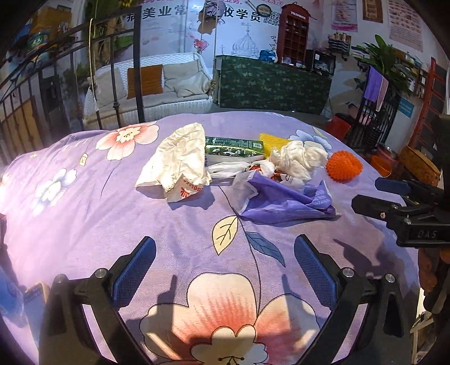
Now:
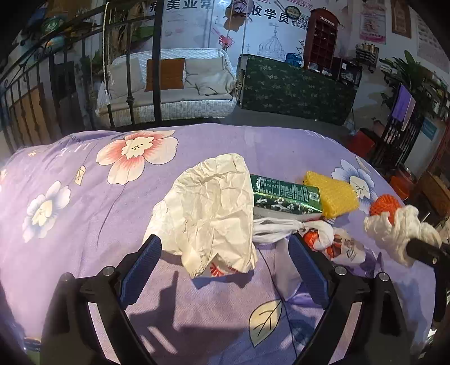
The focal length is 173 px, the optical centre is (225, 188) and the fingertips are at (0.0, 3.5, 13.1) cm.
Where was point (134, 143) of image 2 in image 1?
[125, 132]
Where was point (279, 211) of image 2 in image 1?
[230, 156]
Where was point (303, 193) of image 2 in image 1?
[248, 144]
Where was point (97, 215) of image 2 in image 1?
[100, 178]
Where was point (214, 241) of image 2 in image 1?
[180, 169]
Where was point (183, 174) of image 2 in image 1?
[162, 142]
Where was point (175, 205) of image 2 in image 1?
[157, 163]
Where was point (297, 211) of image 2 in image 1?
[244, 155]
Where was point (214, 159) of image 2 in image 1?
[182, 128]
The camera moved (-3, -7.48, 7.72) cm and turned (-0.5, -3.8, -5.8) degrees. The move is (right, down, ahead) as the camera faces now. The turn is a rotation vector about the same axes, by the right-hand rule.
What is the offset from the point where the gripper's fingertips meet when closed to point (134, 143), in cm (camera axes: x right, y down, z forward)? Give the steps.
Same point in image 1: (125, 132)
Lens distortion: too large to triangulate
Estimated depth ~ 28.7 cm
Right of the camera ~ -17.3 cm
Down from the camera ~ -8.6 cm
Offset = (right, down, depth) - fingertips = (-17.3, -8.6, 28.7) - (0.0, 3.5, 13.1) = (-17.3, -12.1, 15.6) cm
Between the fingers? no
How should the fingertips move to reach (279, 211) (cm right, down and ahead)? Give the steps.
Same point in image 1: (230, 156)
Lens distortion: small
Without the rotation = (230, 156) rotated by (0.5, 3.8, 5.8) degrees = (245, 156)
Shift in y = 156 - 211 = -55 px
Pixels from centre = 156 - 188 = -32 px
Depth = (focal length * move down - pixels from centre * move ahead) / shift = (173 * (-7.48) - (-32) * 7.72) / (-55) = (-1294.04 - (-247.04)) / (-55) = -1047 / (-55) = 19.0 cm
Right of the camera ~ 6.1 cm
Down from the camera ~ 2.6 cm
Offset = (right, down, depth) - fingertips = (6.1, 2.6, 19.0) - (0.0, 3.5, 13.1) = (6.1, -0.9, 5.9) cm
Between the fingers? no
